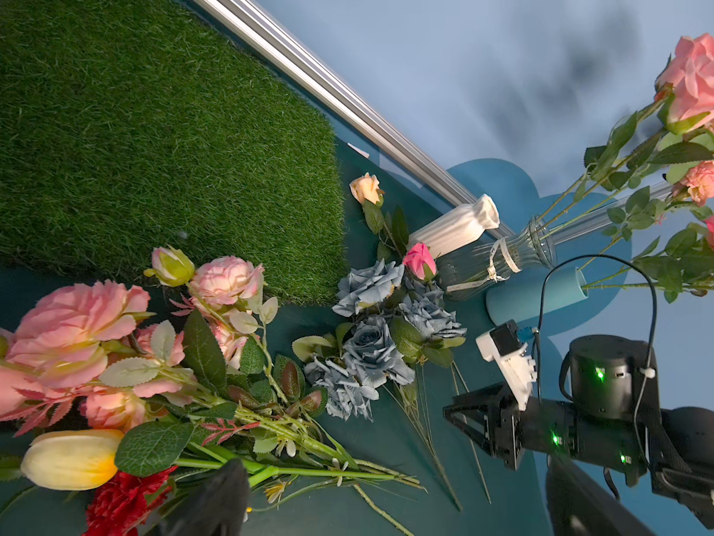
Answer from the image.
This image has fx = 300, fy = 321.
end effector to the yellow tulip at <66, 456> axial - 0.049 meters
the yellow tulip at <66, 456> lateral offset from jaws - 0.188 meters left
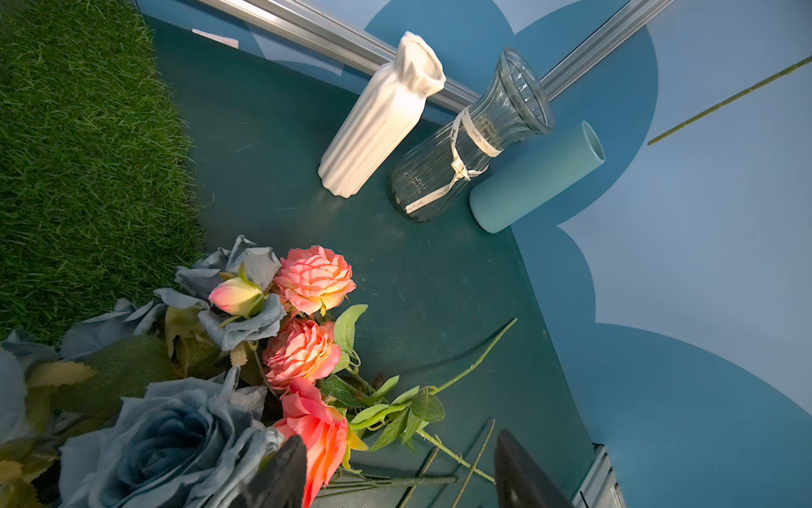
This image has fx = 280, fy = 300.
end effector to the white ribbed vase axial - 0.243 meters
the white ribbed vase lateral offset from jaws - 0.017 meters left
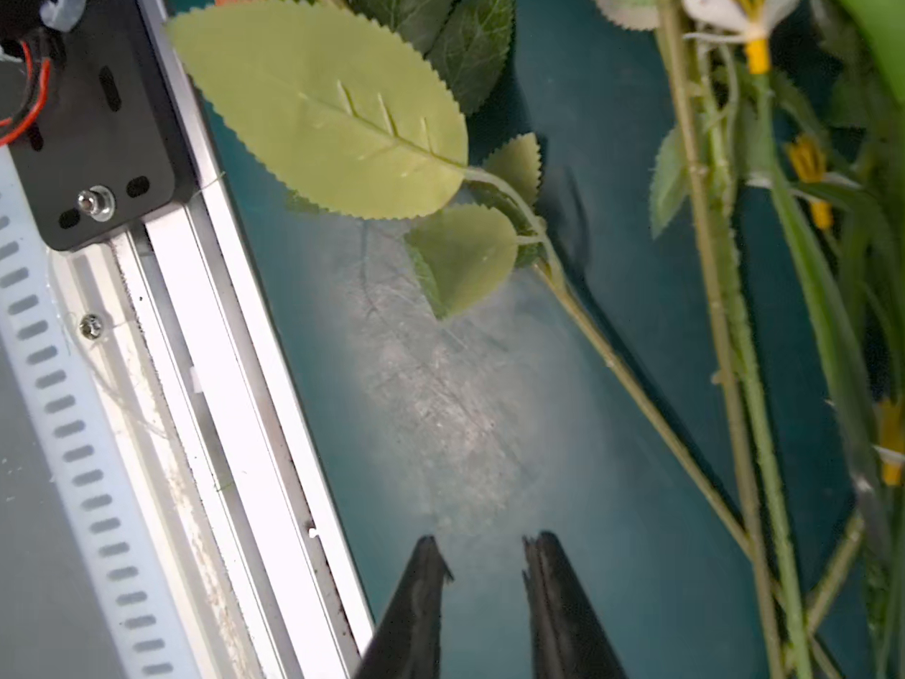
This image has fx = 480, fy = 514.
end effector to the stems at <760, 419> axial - 0.062 meters
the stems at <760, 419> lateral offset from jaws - 0.092 meters right
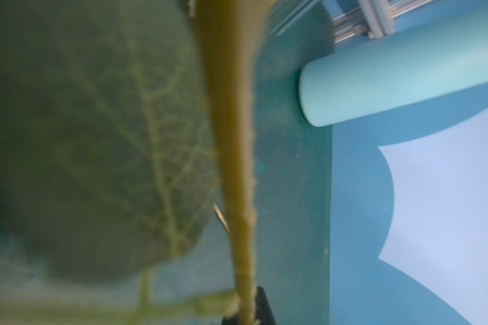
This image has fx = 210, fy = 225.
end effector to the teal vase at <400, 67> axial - 0.189 meters
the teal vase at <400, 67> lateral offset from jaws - 0.166 meters right
